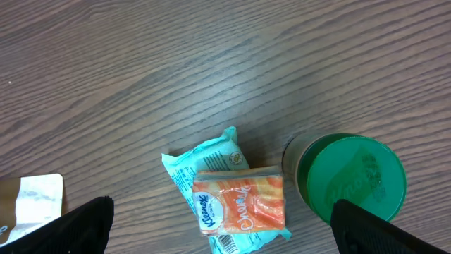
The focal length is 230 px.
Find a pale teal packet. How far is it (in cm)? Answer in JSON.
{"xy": [216, 155], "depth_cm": 20.8}
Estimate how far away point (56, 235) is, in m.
0.064
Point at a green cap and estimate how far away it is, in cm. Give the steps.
Pixel: (356, 172)
Edges: (307, 181), (405, 176)
Size in pixels = √((405 − 307)² + (181 − 176)²) = 98 px
True size ≈ 6.5 cm
Distance from the camera = focal length × true size / size in pixels = 230 × 6.5 / 98 = 15.3 cm
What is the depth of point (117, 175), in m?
0.247
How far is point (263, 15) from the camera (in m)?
0.234
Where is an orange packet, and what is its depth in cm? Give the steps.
Pixel: (237, 196)
Edges: (195, 204), (283, 198)
Size in pixels = √((283 − 195)² + (204 − 198)²) = 88 px
True size ≈ 7.3 cm
Distance from the camera = focal length × true size / size in pixels = 230 × 7.3 / 88 = 19.1 cm
